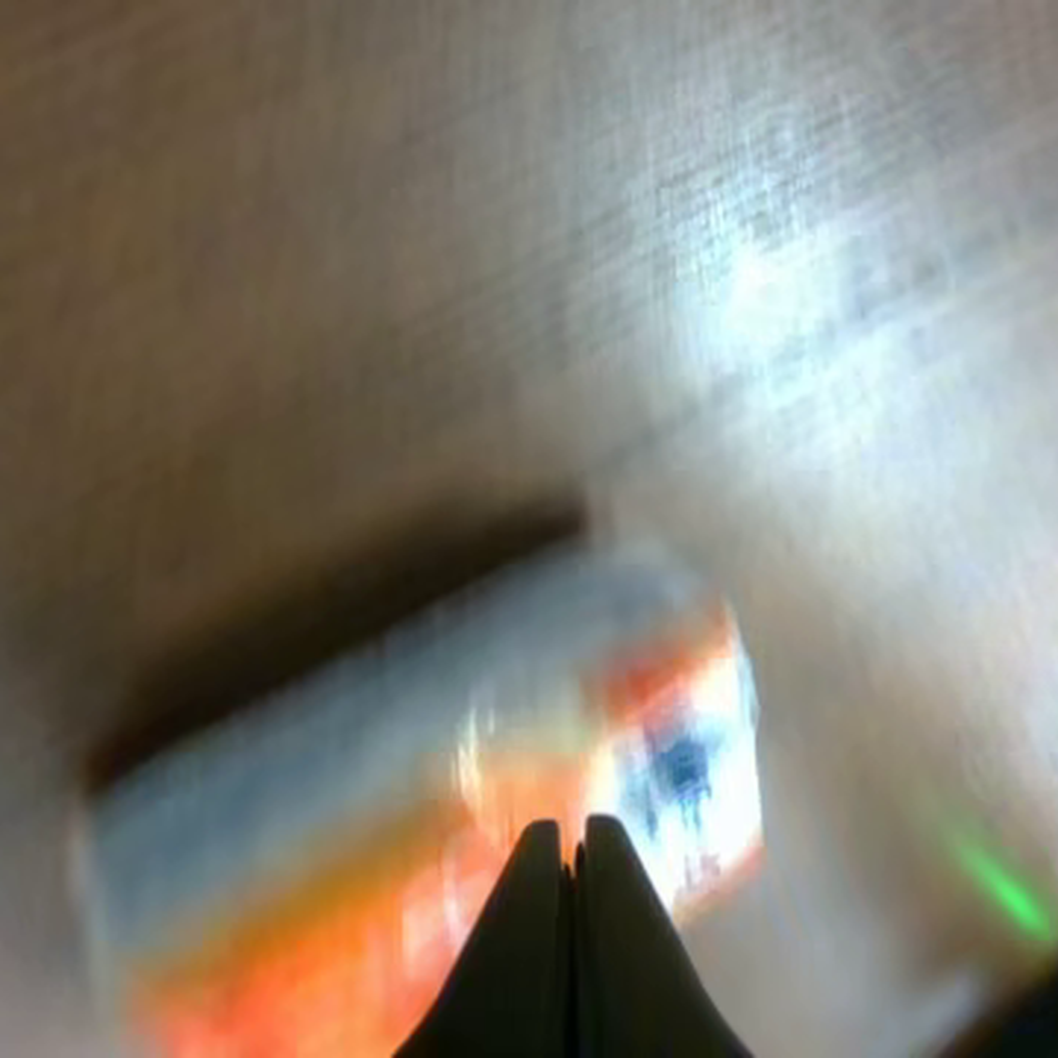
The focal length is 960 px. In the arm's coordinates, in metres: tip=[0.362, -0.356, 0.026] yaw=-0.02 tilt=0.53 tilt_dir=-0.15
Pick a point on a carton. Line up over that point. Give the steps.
Carton: pixel (433, 824)
Where the gripper would land: (522, 799)
Gap right in the picture ≈ -0.010 m
Gap up in the picture ≈ 0.000 m
Picture right, in the arm's axes = (cos(yaw), sin(yaw)) = (cos(-0.02), sin(-0.02)) = (1.000, -0.020)
Picture up, in the arm's axes = (-sin(yaw), cos(yaw)) = (0.020, 1.000)
Move = gap right × picture right + gap up × picture up = -0.010 × (1.000, -0.020) + 0.000 × (0.020, 1.000) = (-0.010, 0.000) m
Goal = tip + move = (0.362, -0.356) + (-0.010, 0.000) = (0.352, -0.356) m
Length of the move = √((-0.010)² + 0.000²) = 0.010 m
Lined up to begin with (within 0.02 m)? 0.010 < 0.02, so yes
